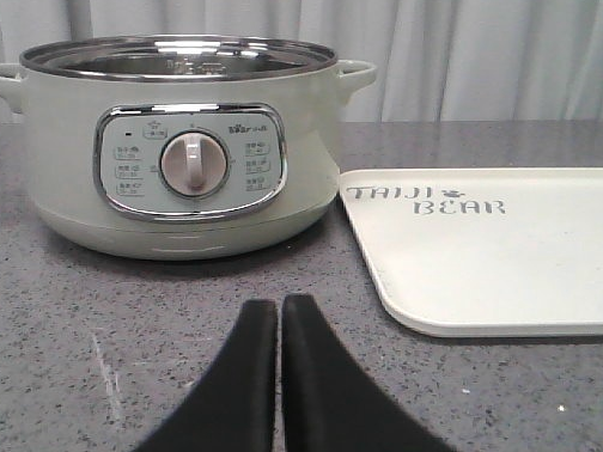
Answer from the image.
**what is distance of the point at x=78, y=168 to the camera
I need it in m.**
0.369 m.

**What's the z-distance of the point at x=494, y=343 from the camera? I need it in m.**
0.346 m.

**Please report the distance between the lens and the point at x=291, y=18. I need it in m.**
0.777 m.

**Please tell me the depth of the point at x=408, y=292 as seen from the camera. I need it in m.**
0.377 m.

